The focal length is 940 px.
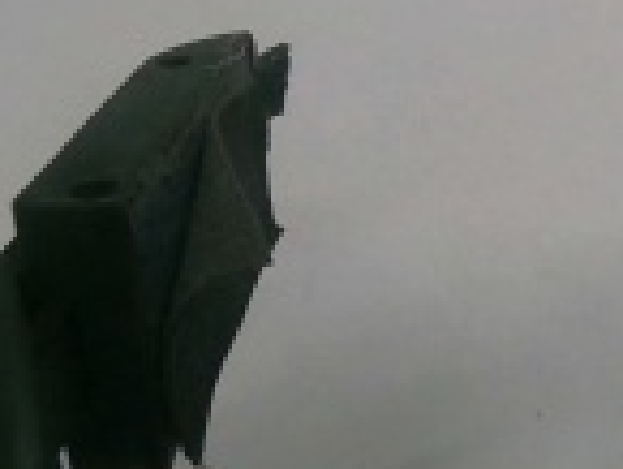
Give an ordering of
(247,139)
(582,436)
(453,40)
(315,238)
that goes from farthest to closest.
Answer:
(453,40)
(315,238)
(582,436)
(247,139)

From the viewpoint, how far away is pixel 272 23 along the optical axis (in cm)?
18.5

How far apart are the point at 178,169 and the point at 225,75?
0.02 meters

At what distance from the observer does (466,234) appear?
156 mm

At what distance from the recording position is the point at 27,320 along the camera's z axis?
0.08 meters

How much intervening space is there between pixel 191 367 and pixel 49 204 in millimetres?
21

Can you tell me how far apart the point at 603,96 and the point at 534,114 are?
0.02 metres

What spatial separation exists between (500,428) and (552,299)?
2.5 centimetres

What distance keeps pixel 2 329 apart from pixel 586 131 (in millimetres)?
125

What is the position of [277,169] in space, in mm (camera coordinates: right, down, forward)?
(-5, -11, 164)

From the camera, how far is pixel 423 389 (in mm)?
140

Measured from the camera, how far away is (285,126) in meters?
0.17

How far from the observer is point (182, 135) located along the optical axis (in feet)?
0.28

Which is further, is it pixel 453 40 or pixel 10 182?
pixel 453 40

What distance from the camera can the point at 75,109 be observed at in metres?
0.17

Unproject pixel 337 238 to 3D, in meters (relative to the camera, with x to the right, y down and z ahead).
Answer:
(0.005, 0.001, 0.156)

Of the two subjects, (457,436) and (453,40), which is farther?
(453,40)

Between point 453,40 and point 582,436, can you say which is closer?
point 582,436

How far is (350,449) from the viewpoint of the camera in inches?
5.32

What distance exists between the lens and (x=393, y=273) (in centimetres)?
15.2

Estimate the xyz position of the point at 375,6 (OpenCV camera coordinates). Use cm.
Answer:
(1.3, -4.7, 18.9)

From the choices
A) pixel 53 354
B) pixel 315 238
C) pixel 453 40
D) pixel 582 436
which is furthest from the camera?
pixel 453 40

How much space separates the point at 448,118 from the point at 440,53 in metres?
0.02
